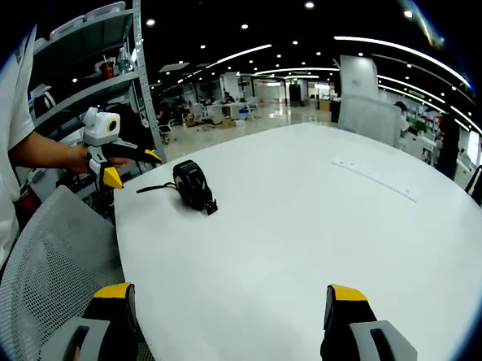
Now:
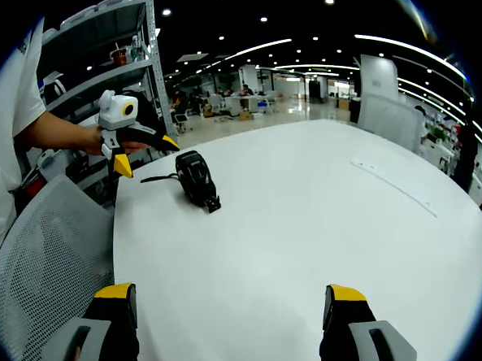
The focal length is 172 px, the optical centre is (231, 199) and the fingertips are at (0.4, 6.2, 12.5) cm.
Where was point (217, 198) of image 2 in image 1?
[214, 202]
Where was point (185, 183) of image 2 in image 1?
[184, 190]
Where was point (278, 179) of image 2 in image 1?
[267, 181]
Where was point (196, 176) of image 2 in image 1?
[194, 183]
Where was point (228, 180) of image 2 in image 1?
[222, 185]
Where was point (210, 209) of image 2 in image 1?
[208, 212]
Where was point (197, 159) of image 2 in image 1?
[194, 168]
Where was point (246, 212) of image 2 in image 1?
[241, 213]
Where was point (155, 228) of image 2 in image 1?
[156, 234]
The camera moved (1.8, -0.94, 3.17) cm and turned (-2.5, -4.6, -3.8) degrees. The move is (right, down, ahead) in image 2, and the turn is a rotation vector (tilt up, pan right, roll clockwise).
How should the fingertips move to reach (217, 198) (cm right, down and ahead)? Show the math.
Same point in image 1: (214, 202)
Lens distortion: small
With the camera's turn undone = (214, 202) rotated by (2.5, 4.6, 3.8) degrees = (228, 194)
Shift in x = 228 − 217 = 11 px
Pixels from centre = 228 − 231 = -3 px
Depth = (focal length × move right − pixels from centre × move ahead) ÷ shift = (172 × 1.8 − (-3) × 3.17) ÷ 11 = (309.6 − (-9.51)) ÷ 11 = 319.11 ÷ 11 = 29.0 cm
Right of the camera = (x − centre x) × depth ÷ focal length = (217 − 231) × 29.0 ÷ 172 = -2.4 cm
Down from the camera = (y − centre y) × depth ÷ focal length = (198 − 199) × 29.0 ÷ 172 = -0.2 cm
Offset = (right, down, depth) − fingertips = (-2.4, -0.2, 29.0) − (0.4, 6.2, 12.5) = (-2.8, -6.4, 16.5) cm
Between the fingers? no
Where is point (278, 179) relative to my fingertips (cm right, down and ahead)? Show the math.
Same point in image 1: (267, 181)
Lens distortion: small
With the camera's turn undone = (267, 181) rotated by (2.5, 4.6, 3.8) degrees = (283, 176)
Shift in x = 283 − 278 = 5 px, too small to triangulate
Depth ≈ 33.9 cm
Right of the camera ≈ 9.4 cm
Down from the camera ≈ -4.1 cm
Offset = (right, down, depth) − fingertips = (9.4, -4.1, 33.9) − (0.4, 6.2, 12.5) = (9.0, -10.3, 21.4) cm
Between the fingers? no
